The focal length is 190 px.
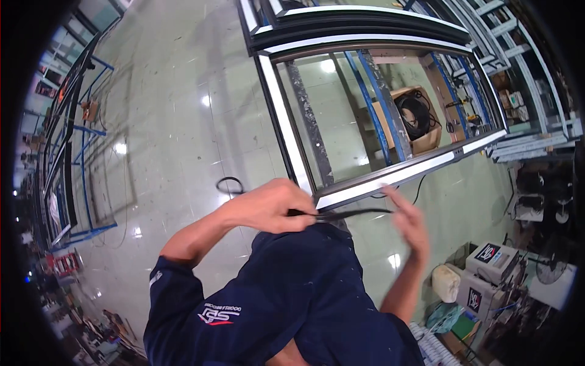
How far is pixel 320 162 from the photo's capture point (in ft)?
2.067

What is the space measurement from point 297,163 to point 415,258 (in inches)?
16.82

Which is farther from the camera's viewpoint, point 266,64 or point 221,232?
point 266,64

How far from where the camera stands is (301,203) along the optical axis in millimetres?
267

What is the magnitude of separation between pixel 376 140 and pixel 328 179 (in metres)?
1.036

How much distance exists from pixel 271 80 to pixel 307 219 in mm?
519

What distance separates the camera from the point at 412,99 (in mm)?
1381

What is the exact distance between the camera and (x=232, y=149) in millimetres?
1404

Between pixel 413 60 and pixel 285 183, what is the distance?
1.056 metres

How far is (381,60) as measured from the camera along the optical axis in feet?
3.415

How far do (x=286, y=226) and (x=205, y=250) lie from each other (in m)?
0.168

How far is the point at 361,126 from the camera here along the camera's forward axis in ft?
4.704

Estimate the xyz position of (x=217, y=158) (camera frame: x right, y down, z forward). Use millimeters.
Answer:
(-687, -199, 1405)

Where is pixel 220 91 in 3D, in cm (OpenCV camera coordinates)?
(-72.9, -82.0, 141.6)

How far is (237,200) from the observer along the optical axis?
26.2cm

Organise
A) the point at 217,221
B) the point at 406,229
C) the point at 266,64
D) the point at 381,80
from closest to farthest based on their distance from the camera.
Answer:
the point at 217,221, the point at 406,229, the point at 266,64, the point at 381,80

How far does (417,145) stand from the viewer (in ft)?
4.077

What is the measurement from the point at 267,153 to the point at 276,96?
888mm

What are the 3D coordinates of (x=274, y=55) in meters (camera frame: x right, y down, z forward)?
(-0.102, -0.479, 0.582)

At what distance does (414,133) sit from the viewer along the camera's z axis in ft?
4.234

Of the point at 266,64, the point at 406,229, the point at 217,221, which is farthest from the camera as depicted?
the point at 266,64
